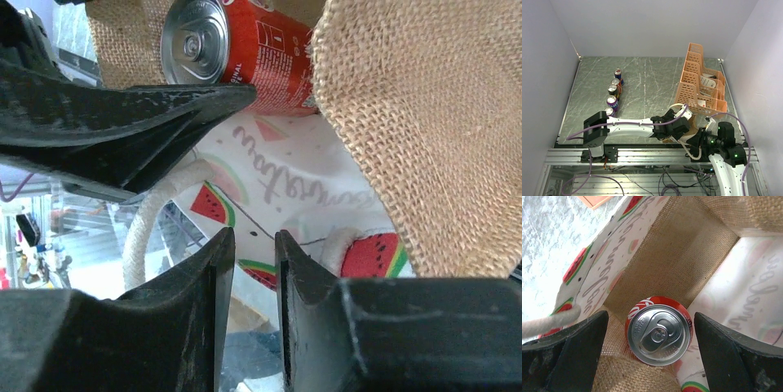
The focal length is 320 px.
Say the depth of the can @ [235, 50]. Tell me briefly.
Looking through the camera, the can @ [235, 50] is about 15.8 cm away.
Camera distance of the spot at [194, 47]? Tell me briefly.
The distance from the camera to the spot at [194, 47] is 16.5 cm.
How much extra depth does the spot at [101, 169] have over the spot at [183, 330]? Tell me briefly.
With the spot at [183, 330] set to zero depth, the spot at [101, 169] sits at 7.8 cm.
